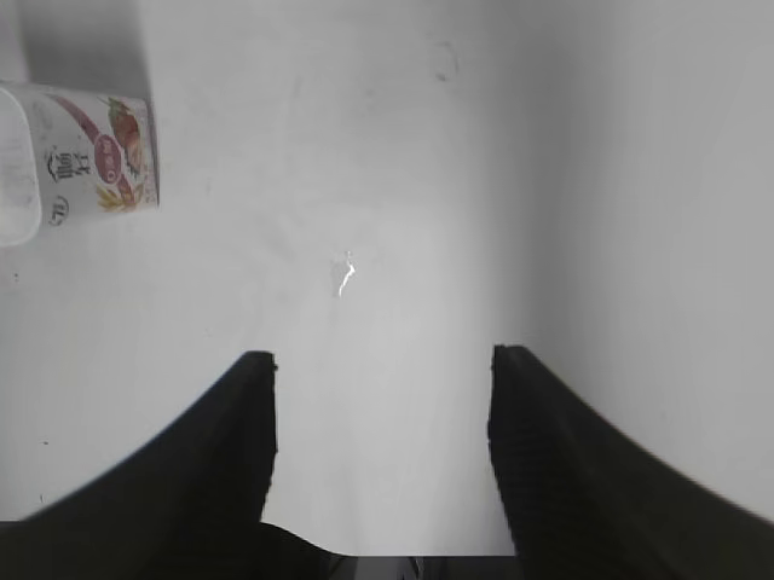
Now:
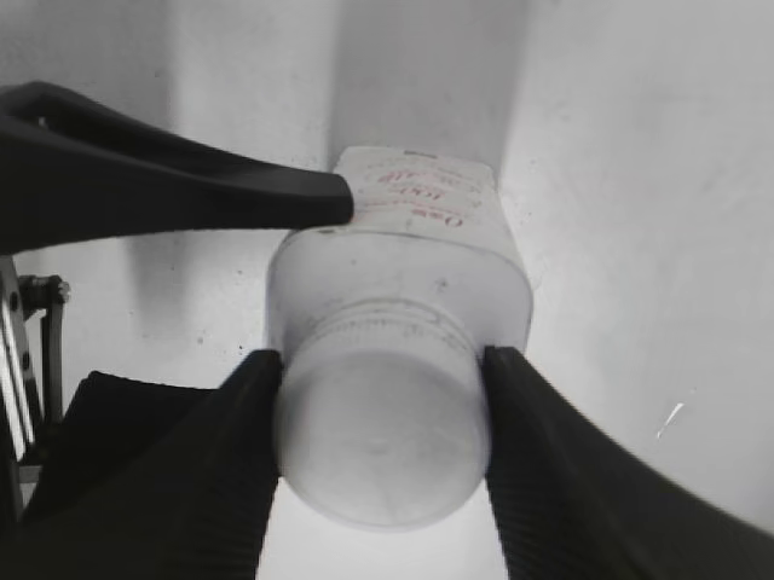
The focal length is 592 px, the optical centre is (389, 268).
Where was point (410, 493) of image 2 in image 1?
out of view
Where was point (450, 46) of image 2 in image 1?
[111, 39]
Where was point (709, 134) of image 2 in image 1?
[289, 71]
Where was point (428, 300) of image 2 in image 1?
out of view
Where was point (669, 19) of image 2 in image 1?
[237, 0]
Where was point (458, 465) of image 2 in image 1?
out of view
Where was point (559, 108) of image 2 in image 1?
[190, 68]
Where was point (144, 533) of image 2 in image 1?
on the gripper
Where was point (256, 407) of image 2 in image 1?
on the gripper
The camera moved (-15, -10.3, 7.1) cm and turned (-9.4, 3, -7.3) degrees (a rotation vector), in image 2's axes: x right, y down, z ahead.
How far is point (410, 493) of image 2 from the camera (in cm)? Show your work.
Same point in image 1: out of view, so can't triangulate
Depth by eye ≈ 10.0 cm
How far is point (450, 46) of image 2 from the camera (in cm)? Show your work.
Same point in image 1: (111, 39)
Lens distortion: small
Without the rotation = (111, 39) rotated by (9.4, -3, 7.3) degrees = (87, -131)
Disparity in x = 87 - 450 = -363 px
Pixels from centre = 87 - 389 = -302 px
Depth = (focal length · move right - pixels from centre · move ahead) / disparity = (592 · (-15) - (-302) · 7.1) / (-363) = (-8880 - (-2144.2)) / (-363) = -6735.8 / (-363) = 18.6 cm
